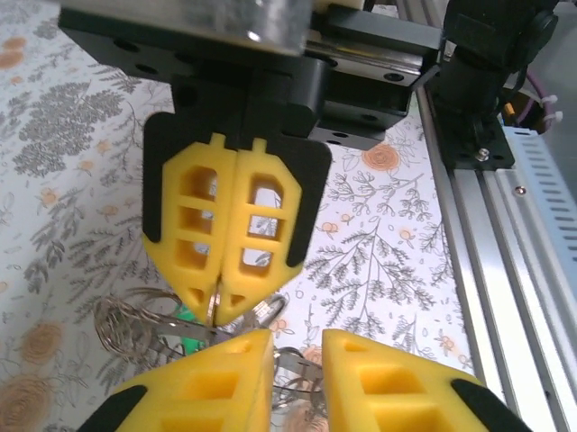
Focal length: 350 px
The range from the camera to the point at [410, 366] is 3 inches.
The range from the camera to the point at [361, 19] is 4 inches.
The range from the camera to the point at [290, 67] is 4 inches.
